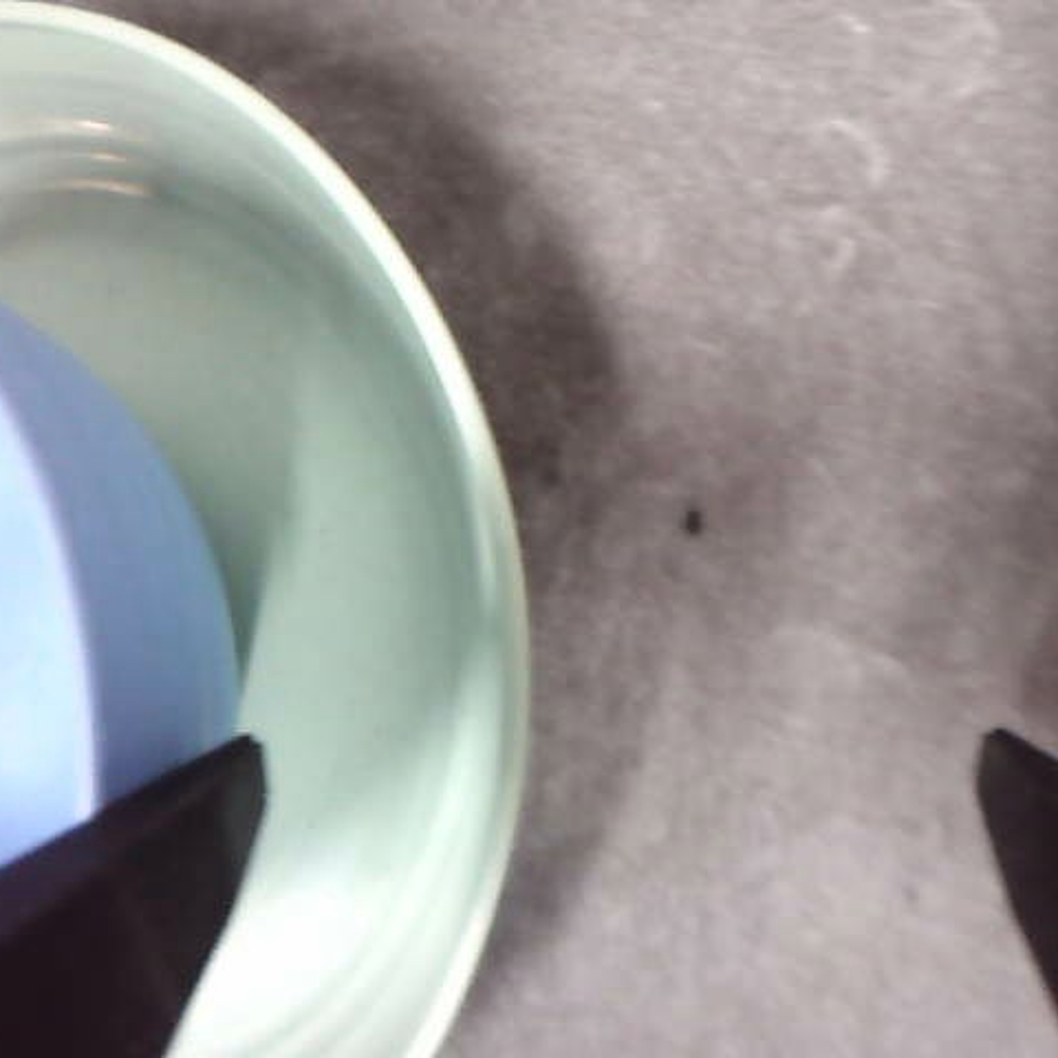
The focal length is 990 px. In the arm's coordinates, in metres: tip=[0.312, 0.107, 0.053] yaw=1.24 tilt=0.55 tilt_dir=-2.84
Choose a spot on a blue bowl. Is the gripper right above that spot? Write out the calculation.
Blue bowl: pixel (95, 545)
Where the gripper would land: (686, 734)
Offset right in the image ≈ -0.047 m
Offset up in the image ≈ 0.025 m
Image right, in the arm's axes = (cos(yaw), sin(yaw)) = (cos(1.24), sin(1.24)) = (0.325, 0.946)
Image up, in the arm's axes = (-sin(yaw), cos(yaw)) = (-0.946, 0.325)
Move = offset right × image right + offset up × image up = -0.047 × (0.325, 0.946) + 0.025 × (-0.946, 0.325) = (-0.039, -0.036) m
New position = tip + move = (0.312, 0.107) + (-0.039, -0.036) = (0.273, 0.071) m
Distance to move = √((-0.039)² + (-0.036)²) = 0.053 m
Lined up (within 0.02 m)? 0.053 ≥ 0.02, so no
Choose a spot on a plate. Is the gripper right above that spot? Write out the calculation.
Plate: pixel (95, 175)
Where the gripper would land: (686, 734)
Offset right in the image ≈ -0.106 m
Offset up in the image ≈ 0.093 m
Image right, in the arm's axes = (cos(yaw), sin(yaw)) = (cos(1.24), sin(1.24)) = (0.325, 0.946)
Image up, in the arm's axes = (-sin(yaw), cos(yaw)) = (-0.946, 0.325)
Move = offset right × image right + offset up × image up = -0.106 × (0.325, 0.946) + 0.093 × (-0.946, 0.325) = (-0.122, -0.070) m
New position = tip + move = (0.312, 0.107) + (-0.122, -0.070) = (0.190, 0.037) m
Distance to move = √((-0.122)² + (-0.070)²) = 0.141 m
Lined up (within 0.02 m)? 0.141 ≥ 0.02, so no
